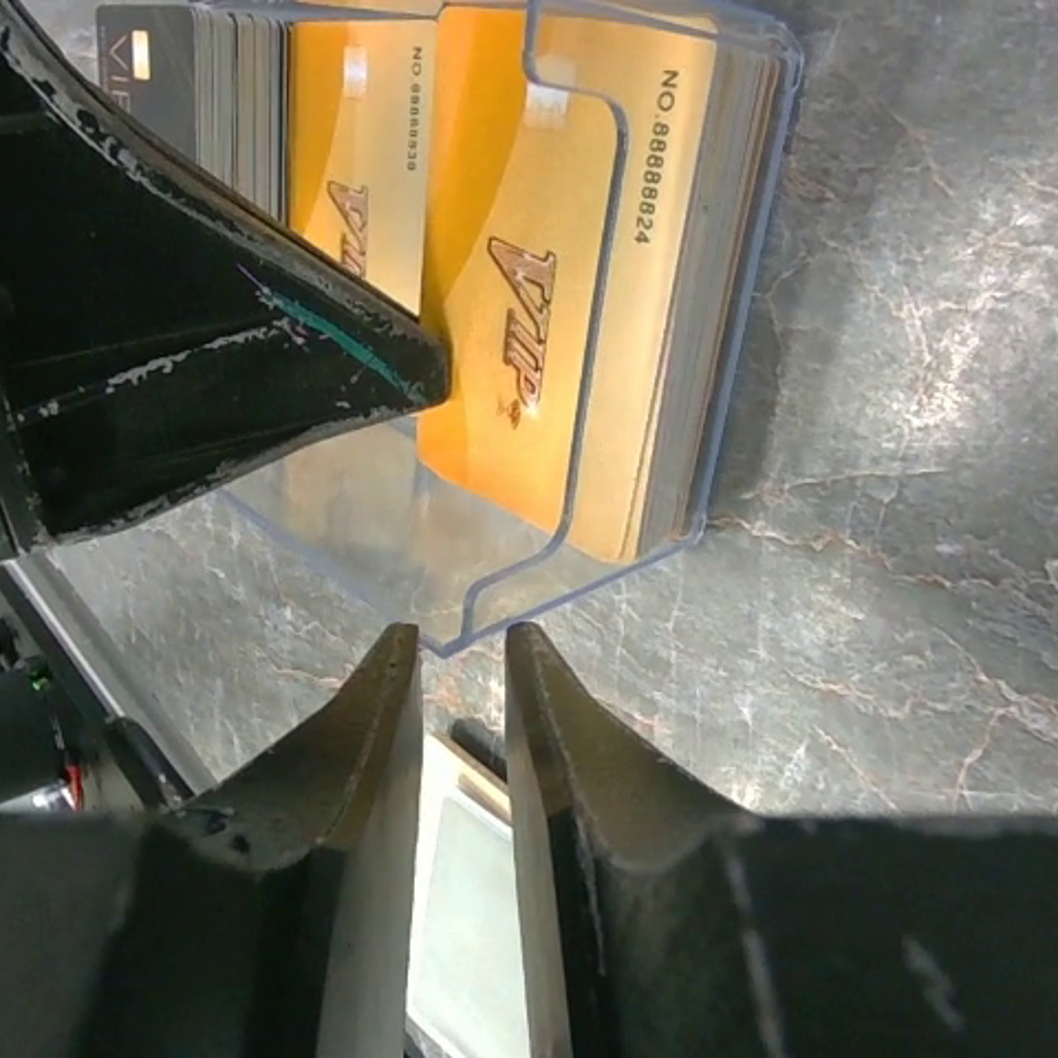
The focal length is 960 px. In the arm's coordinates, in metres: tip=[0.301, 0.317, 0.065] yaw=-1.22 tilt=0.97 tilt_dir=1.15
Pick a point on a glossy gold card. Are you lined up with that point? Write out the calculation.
Glossy gold card: at (521, 181)
Spot straight below the gripper: (674, 566)
Offset right in the picture ~ -0.017 m
Offset up in the picture ~ 0.070 m
Picture right, in the arm's axes = (cos(yaw), sin(yaw)) = (cos(-1.22), sin(-1.22)) = (0.344, -0.939)
Picture up, in the arm's axes = (-sin(yaw), cos(yaw)) = (0.939, 0.344)
Move = offset right * picture right + offset up * picture up = -0.017 * (0.344, -0.939) + 0.070 * (0.939, 0.344) = (0.060, 0.040) m
Goal = tip + move = (0.301, 0.317) + (0.060, 0.040) = (0.361, 0.357) m
Length of the move = sqrt(0.060**2 + 0.040**2) = 0.072 m
Lined up (within 0.02 m)? 0.072 >= 0.02, so no
